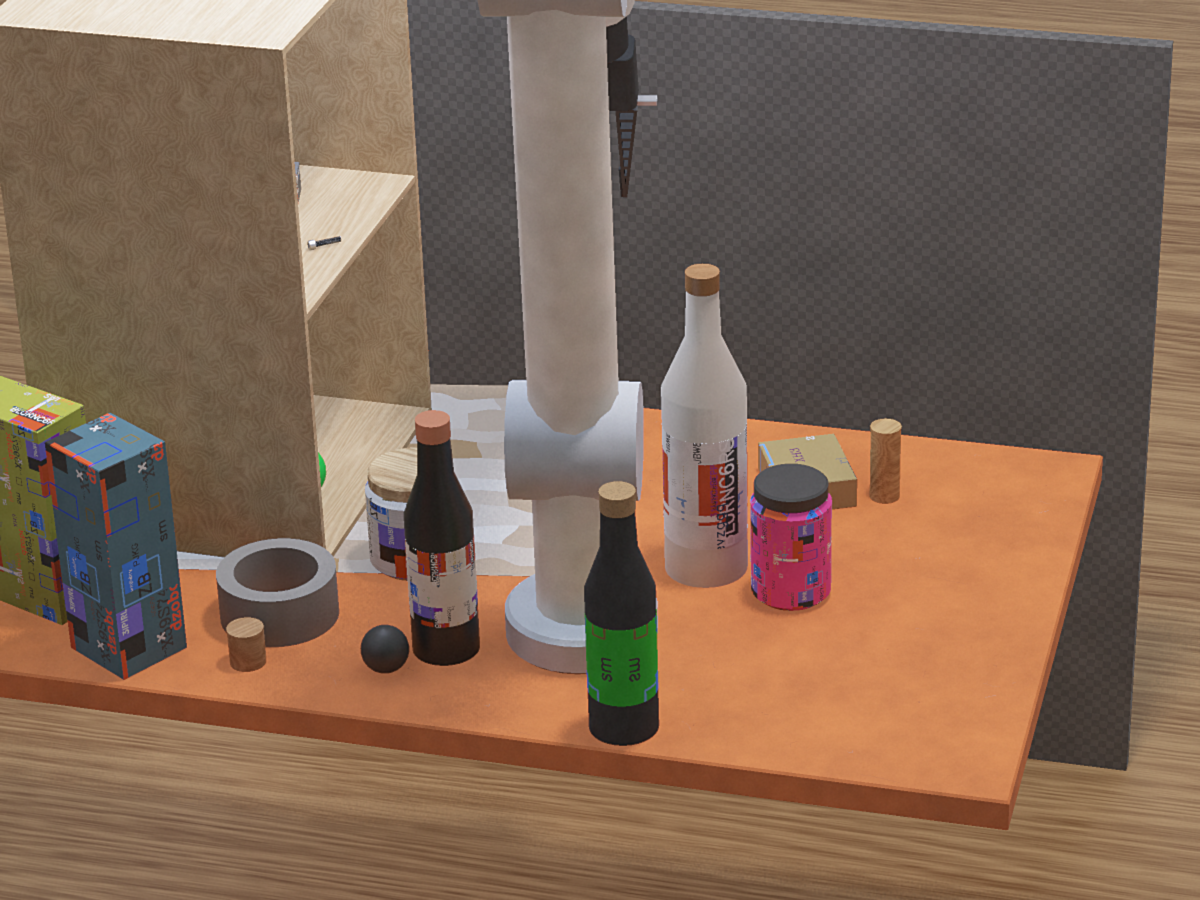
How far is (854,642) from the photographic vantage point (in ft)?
9.466

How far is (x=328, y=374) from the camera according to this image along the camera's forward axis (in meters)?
3.279

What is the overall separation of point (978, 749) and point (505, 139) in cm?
109.7

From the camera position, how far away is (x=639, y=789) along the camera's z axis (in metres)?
3.749

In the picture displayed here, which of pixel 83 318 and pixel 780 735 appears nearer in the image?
pixel 780 735

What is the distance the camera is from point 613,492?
266.7 cm

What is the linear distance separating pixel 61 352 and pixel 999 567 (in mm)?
875

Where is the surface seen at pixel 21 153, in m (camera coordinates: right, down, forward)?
(-0.509, -0.261, 2.884)

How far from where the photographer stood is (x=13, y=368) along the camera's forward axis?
4.689 m

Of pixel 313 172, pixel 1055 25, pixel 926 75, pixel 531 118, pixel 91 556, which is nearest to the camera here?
pixel 531 118

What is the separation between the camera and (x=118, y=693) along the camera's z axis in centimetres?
286.1

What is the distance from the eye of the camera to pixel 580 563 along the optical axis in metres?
2.826

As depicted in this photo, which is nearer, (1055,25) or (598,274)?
(598,274)

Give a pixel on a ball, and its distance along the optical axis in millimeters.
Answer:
[384, 649], 2836 millimeters

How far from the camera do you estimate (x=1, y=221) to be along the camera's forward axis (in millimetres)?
5117

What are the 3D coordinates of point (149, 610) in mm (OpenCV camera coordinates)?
(-393, 140, 2858)

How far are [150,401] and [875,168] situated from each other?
0.890 meters

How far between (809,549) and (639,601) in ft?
0.849
